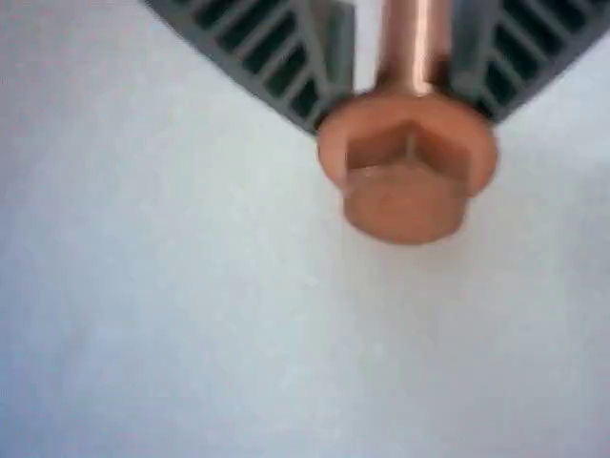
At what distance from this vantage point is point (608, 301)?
15.3 cm

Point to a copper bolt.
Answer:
(409, 176)
